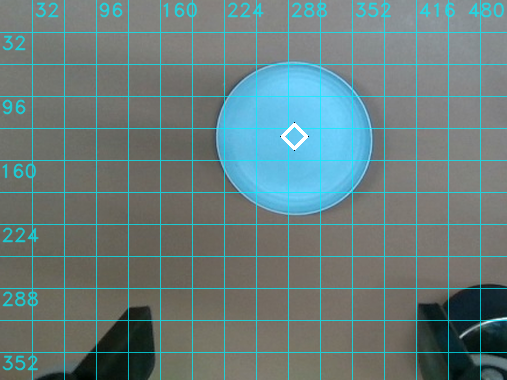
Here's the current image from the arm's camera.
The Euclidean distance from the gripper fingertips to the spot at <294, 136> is 440 millimeters.
